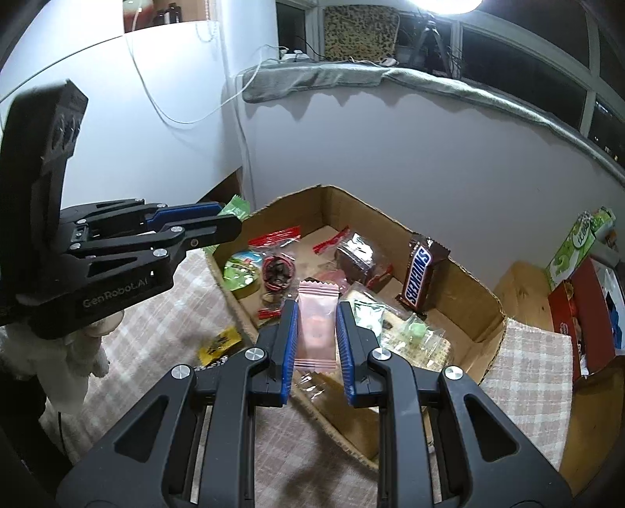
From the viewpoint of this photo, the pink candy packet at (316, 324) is 12.0 centimeters away.
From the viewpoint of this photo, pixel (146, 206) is 13.9 centimeters away.
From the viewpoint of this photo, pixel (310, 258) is 28.5 centimeters away.
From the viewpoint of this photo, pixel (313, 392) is 17.5 centimeters away.
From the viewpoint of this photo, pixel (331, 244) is 26.7 centimeters away.
